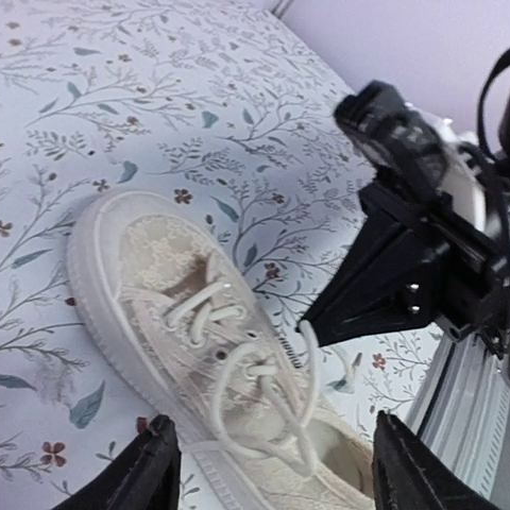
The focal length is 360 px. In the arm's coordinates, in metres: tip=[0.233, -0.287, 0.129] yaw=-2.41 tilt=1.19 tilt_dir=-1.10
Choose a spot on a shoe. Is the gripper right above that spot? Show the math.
Shoe: pixel (173, 316)
Where the gripper would land: (156, 455)
Gap right in the image ~ -0.015 m (measured parallel to the ground, though from here the point appears right of the landing spot)
Gap up in the image ~ 0.064 m
Image right, in the arm's axes = (cos(yaw), sin(yaw)) = (cos(-2.41), sin(-2.41)) = (-0.744, -0.668)
Image up, in the arm's axes = (-sin(yaw), cos(yaw)) = (0.668, -0.744)
Move = gap right * image right + gap up * image up = -0.015 * (-0.744, -0.668) + 0.064 * (0.668, -0.744) = (0.054, -0.038) m
Target = tip + move = (0.233, -0.287) + (0.054, -0.038) = (0.287, -0.325) m
Distance to move = sqrt(0.054**2 + (-0.038)**2) = 0.066 m
Lined up (within 0.02 m)? 0.066 >= 0.02, so no
